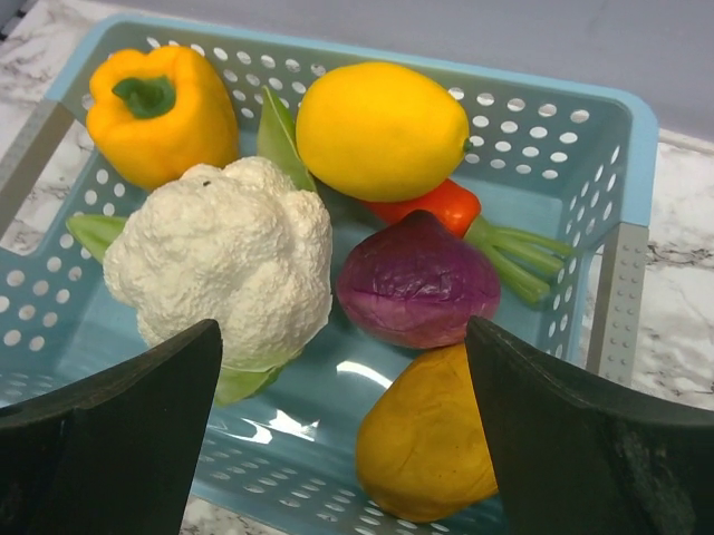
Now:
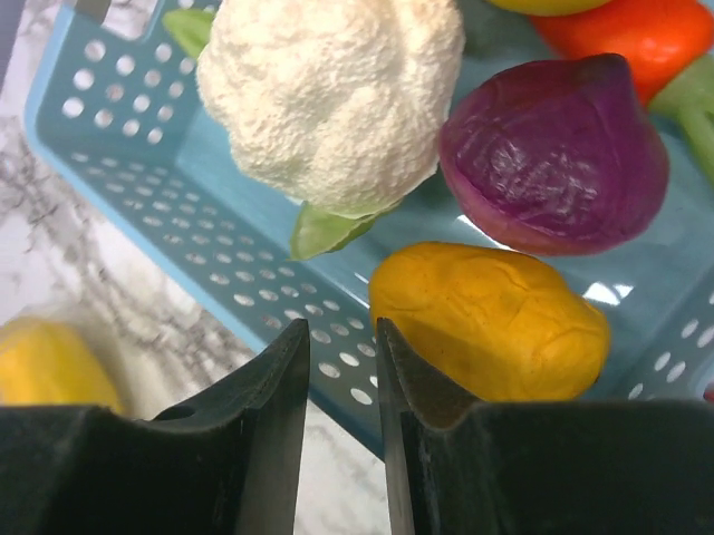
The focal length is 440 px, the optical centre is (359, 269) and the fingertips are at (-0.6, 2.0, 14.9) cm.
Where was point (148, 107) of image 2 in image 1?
[34, 315]
